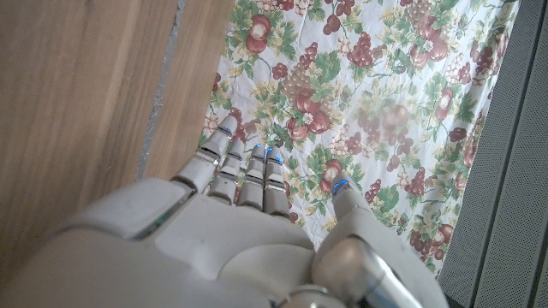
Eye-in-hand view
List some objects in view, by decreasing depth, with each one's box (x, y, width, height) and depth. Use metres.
1. gray perforated metal panel: [439, 0, 105, 306], 1.136 m
2. floral fabric cloth: [200, 0, 318, 275], 0.579 m

